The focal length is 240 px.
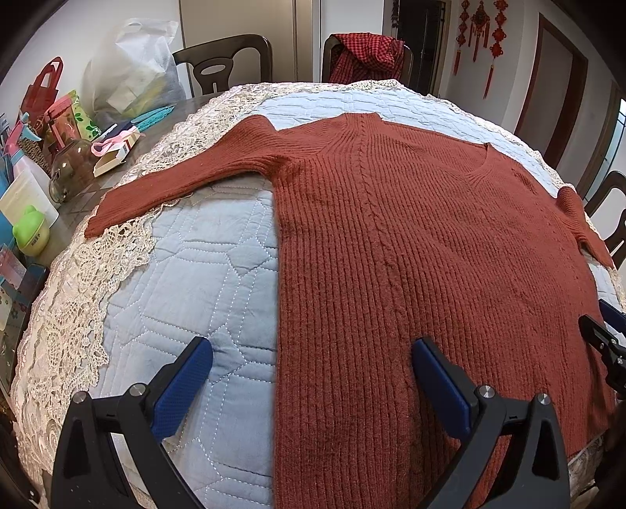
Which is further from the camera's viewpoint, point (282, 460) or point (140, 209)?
point (140, 209)

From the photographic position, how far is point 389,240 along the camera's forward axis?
0.139 m

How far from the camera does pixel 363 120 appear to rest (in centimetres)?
25.8

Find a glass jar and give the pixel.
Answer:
[71,168]

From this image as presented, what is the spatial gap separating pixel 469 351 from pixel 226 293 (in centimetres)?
13.3

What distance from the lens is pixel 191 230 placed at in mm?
158

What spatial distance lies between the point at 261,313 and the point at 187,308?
43 millimetres

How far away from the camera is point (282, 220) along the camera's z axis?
0.151 m

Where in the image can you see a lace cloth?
(71, 313)

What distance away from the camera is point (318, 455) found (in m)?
0.075

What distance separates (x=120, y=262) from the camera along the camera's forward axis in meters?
0.140

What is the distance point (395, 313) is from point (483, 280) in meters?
0.069

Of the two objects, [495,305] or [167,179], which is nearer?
[495,305]

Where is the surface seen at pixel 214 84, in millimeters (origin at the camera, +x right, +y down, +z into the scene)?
(-318, -617, 583)

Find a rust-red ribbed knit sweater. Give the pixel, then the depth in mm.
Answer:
(411, 235), 142 mm

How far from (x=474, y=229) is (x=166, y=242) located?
229 millimetres

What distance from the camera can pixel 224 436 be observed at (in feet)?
0.273

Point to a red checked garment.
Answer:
(368,55)

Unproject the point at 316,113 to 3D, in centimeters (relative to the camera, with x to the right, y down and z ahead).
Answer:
(1.0, -22.6, 29.6)

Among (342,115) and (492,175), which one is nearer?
(492,175)

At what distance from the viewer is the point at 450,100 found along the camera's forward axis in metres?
2.216

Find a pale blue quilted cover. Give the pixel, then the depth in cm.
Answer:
(204, 282), 13.2 cm

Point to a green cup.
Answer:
[31,235]
